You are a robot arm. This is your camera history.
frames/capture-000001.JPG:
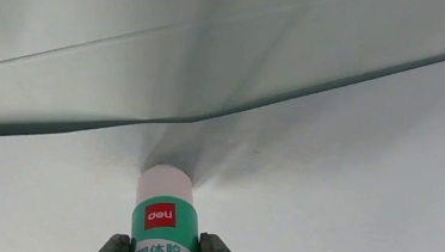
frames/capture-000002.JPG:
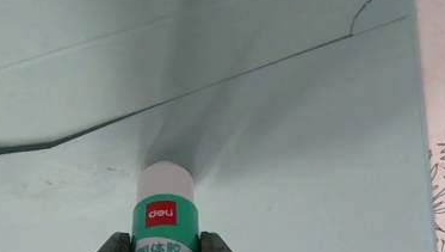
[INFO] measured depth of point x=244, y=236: 0.18 metres.
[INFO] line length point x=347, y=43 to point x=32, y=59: 0.09 metres.
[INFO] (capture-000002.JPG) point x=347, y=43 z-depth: 0.14 metres.
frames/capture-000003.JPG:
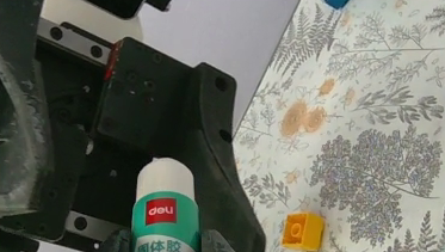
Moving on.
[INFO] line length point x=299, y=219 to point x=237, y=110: 0.29 metres.
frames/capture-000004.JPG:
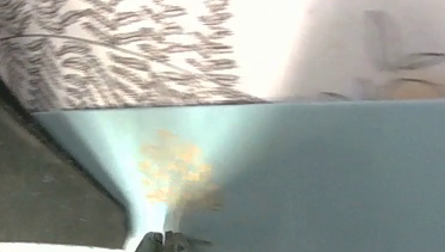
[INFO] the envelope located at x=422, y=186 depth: 0.10 metres.
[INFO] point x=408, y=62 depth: 0.09 metres.
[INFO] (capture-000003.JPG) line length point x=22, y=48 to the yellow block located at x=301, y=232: 0.36 metres.
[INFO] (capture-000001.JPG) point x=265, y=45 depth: 0.14 metres.
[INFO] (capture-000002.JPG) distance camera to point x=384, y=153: 0.15 metres.
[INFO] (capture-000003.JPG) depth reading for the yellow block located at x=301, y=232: 0.48 metres.
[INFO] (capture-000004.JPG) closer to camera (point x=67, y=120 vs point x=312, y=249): Point x=312, y=249.
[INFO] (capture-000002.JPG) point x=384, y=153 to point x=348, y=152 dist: 0.01 metres.
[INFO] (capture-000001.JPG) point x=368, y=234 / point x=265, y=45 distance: 0.08 metres.
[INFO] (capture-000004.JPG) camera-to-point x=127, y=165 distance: 0.16 metres.
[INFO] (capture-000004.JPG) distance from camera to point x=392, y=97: 0.10 metres.
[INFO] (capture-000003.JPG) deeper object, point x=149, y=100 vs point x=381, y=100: Point x=381, y=100.
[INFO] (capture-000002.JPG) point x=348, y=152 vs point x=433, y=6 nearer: Point x=433, y=6.
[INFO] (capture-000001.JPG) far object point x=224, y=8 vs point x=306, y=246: Point x=306, y=246.
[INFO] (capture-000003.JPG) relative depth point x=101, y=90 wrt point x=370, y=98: -0.27 metres.
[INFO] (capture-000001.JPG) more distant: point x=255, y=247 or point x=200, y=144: Point x=255, y=247.
